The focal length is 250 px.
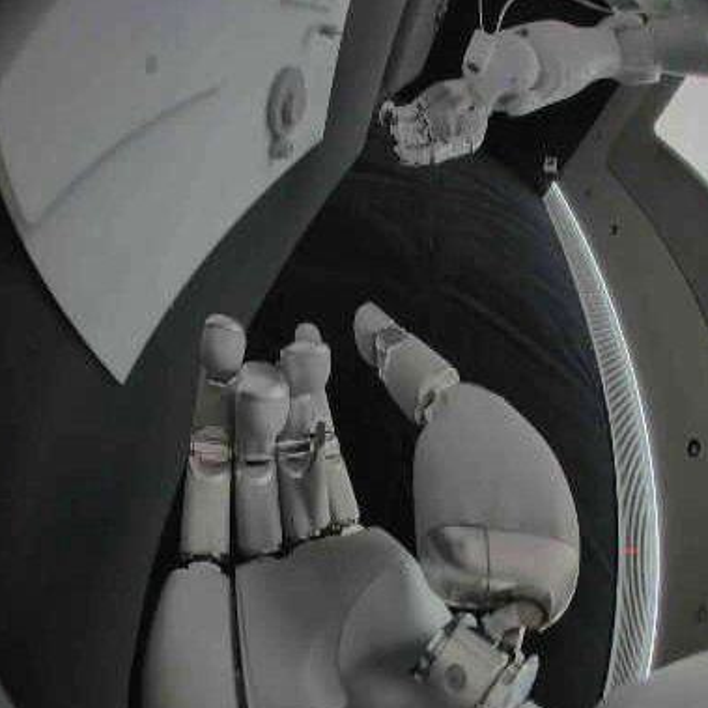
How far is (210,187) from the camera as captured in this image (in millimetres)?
166

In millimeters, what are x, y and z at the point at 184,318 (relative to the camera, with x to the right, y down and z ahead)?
(-158, -30, 203)

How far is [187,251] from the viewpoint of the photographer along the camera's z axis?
17.0cm

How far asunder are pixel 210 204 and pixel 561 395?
1.298 metres

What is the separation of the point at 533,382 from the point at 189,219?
1.148m

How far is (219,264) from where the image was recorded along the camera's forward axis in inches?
9.17

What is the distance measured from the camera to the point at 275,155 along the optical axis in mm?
240

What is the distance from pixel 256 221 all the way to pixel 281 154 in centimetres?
6.9

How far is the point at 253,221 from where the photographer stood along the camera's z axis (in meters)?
0.267

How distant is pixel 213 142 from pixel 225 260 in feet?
0.358

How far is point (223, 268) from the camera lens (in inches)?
9.49

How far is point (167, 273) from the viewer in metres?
0.154

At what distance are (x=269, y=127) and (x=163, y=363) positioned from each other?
0.671 ft

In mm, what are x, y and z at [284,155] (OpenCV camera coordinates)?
(-77, -178, 245)

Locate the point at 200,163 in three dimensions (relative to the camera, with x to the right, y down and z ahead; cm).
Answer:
(-11.0, -11.2, 14.4)

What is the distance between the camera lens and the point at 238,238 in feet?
0.818

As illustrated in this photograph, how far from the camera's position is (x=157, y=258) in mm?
139
